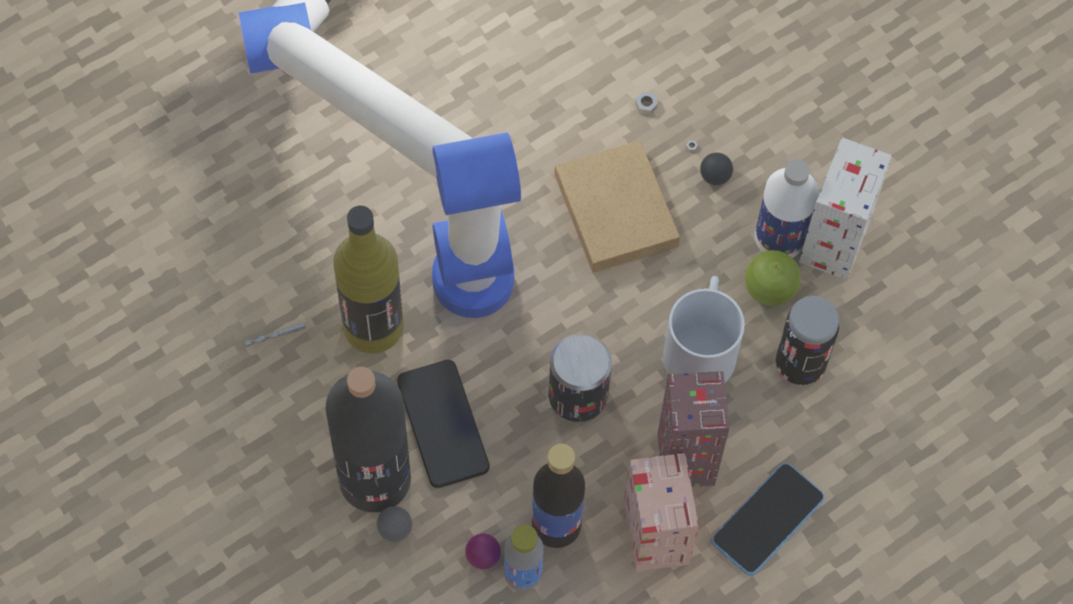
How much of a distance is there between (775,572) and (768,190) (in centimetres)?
46.6

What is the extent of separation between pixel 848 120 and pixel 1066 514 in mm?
592

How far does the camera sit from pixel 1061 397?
2807 millimetres

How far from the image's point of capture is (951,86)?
2990 mm

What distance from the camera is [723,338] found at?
111.35 inches

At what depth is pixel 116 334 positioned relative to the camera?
282.1cm

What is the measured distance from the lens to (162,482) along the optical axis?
8.992ft

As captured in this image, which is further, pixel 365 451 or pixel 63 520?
pixel 63 520

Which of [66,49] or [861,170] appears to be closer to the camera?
[861,170]

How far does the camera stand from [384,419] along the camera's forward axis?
8.231 feet

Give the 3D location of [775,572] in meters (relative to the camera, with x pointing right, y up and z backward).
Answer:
(0.286, -0.323, -2.706)

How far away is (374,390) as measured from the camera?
247.9cm

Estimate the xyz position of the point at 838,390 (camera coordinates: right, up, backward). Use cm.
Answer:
(37.4, -11.0, -280.6)

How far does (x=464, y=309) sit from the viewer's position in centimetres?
281.4

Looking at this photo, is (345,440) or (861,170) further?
(861,170)

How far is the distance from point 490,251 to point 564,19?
45.3 centimetres

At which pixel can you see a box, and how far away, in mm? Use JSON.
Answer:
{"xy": [695, 423], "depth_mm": 2580}

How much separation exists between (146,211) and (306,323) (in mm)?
262
